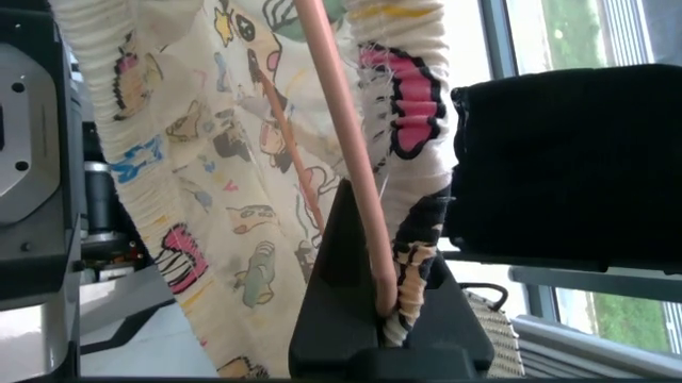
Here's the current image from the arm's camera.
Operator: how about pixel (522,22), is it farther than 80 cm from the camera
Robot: yes
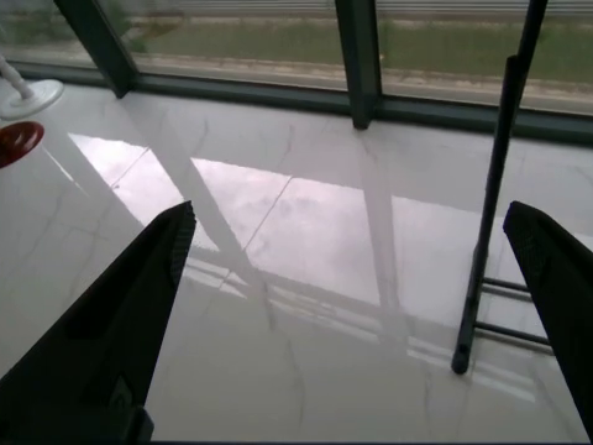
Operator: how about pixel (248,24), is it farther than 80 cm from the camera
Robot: yes
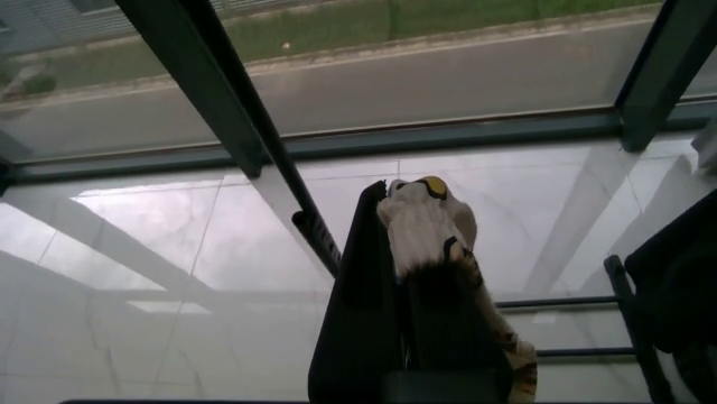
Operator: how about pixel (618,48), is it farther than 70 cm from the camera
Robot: yes
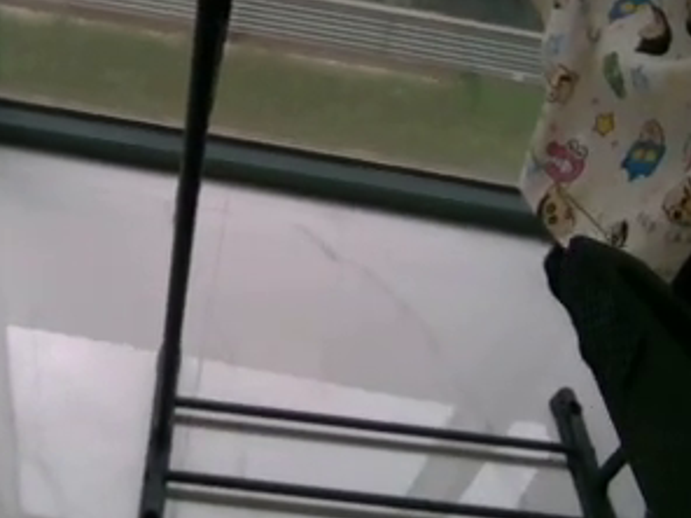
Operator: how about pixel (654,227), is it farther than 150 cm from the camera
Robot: no
